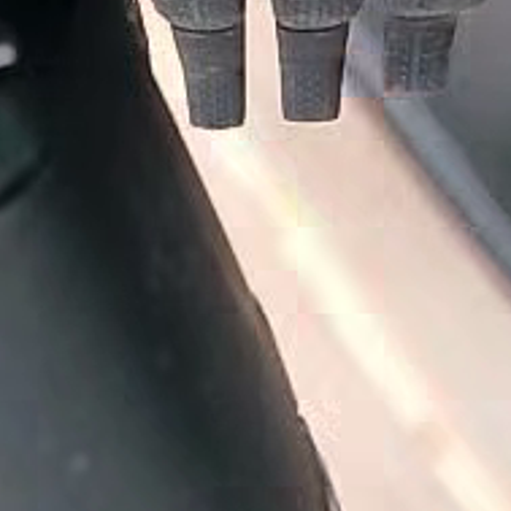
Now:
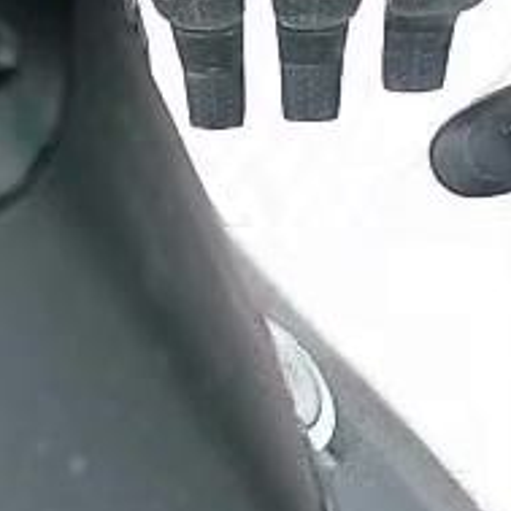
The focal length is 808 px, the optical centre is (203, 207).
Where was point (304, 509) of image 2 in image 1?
on the gripper
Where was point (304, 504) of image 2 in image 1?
on the gripper
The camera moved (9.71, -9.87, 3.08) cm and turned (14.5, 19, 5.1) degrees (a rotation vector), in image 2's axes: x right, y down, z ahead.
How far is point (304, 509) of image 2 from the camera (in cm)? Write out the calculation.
Same point in image 1: it moves with the camera, so can't triangulate
Depth ≈ 8.8 cm
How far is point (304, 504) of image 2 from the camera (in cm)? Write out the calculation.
Same point in image 1: it moves with the camera, so can't triangulate
Depth ≈ 8.9 cm
